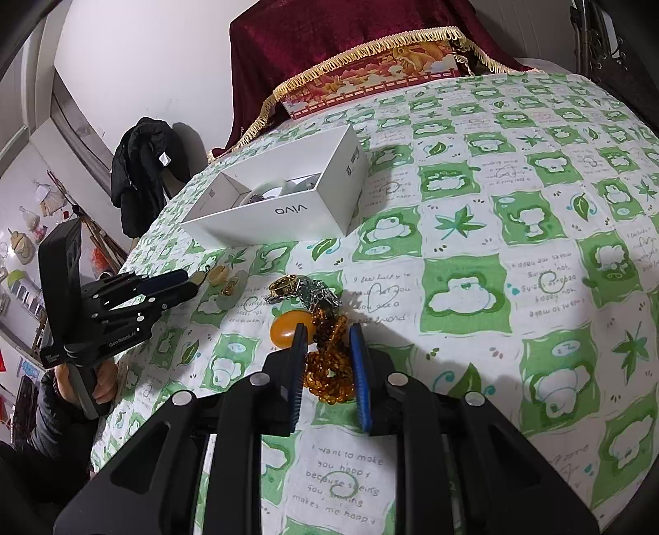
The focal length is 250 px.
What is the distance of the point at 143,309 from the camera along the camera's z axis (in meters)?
0.168

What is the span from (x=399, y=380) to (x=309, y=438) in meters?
0.059

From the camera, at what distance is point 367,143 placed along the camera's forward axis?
244 millimetres

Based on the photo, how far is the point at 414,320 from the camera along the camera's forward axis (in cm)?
11.5

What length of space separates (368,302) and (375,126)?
0.240 meters

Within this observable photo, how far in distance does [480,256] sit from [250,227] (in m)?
0.172

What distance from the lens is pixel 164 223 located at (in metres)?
0.455

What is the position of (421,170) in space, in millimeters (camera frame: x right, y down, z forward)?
(73, -78, 179)

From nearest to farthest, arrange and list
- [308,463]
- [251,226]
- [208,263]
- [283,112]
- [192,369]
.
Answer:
[308,463], [192,369], [251,226], [208,263], [283,112]

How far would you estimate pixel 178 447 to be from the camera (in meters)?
0.043

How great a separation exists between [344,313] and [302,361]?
53 mm

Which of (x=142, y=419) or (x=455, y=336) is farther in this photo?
(x=142, y=419)

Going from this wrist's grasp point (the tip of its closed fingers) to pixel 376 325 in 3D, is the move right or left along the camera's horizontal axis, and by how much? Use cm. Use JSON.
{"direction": "right", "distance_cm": 2.4}

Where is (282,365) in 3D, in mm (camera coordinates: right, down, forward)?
(-16, 35, 86)

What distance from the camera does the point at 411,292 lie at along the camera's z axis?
0.125 metres

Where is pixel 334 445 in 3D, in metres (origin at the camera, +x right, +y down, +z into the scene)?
(0.003, 0.078, 0.092)

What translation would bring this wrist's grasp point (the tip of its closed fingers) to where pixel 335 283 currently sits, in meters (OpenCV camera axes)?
(0.003, -0.028, 0.024)

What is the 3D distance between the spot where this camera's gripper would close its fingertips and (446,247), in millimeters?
82

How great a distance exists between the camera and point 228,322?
0.571 ft

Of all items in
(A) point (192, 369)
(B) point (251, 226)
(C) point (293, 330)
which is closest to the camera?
(C) point (293, 330)

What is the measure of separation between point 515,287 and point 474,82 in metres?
0.360

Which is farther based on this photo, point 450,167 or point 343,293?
point 450,167

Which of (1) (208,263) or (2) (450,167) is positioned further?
(1) (208,263)

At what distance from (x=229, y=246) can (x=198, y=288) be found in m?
0.054

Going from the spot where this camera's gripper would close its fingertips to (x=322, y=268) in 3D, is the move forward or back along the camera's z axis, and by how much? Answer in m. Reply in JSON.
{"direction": "forward", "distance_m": 0.037}

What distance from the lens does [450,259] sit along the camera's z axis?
12.5 centimetres

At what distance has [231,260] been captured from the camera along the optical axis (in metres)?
0.226
